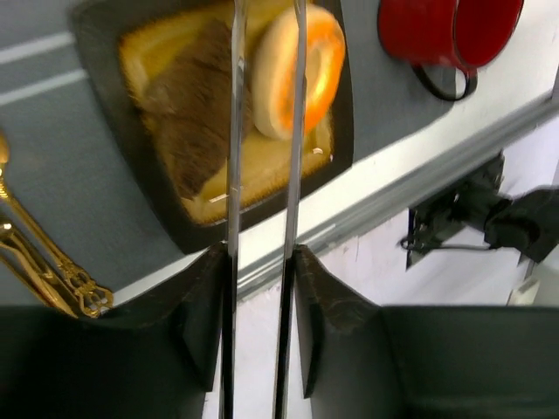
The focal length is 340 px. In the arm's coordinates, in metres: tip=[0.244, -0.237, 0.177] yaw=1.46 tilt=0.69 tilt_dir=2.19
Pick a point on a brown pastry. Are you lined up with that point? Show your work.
Brown pastry: pixel (187, 98)
Going straight down, the gripper lands at: (168, 166)
Error right in the image ≈ 0.008 m
Error up in the image ≈ 0.053 m
Image right, in the arm's axes = (cos(yaw), sin(yaw)) = (cos(1.46), sin(1.46)) = (0.111, 0.994)
Image up, in the arm's axes = (-sin(yaw), cos(yaw)) = (-0.994, 0.111)
Move = error right · image right + error up · image up = 0.008 · (0.111, 0.994) + 0.053 · (-0.994, 0.111) = (-0.052, 0.014) m
Goal = tip + move = (0.244, -0.237) + (-0.052, 0.014) = (0.192, -0.223) m
Distance to move = √((-0.052)² + 0.014²) = 0.054 m
Lined up (within 0.02 m)? 0.054 ≥ 0.02, so no
